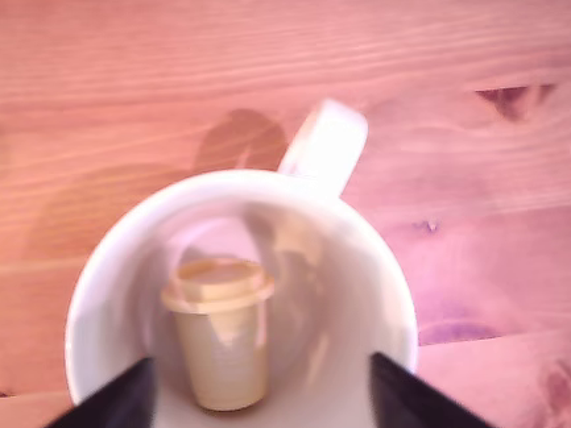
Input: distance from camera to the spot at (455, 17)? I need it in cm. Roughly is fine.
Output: 23
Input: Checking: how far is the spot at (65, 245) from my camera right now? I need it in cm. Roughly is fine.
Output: 21
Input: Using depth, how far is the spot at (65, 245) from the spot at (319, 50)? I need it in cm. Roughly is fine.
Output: 12
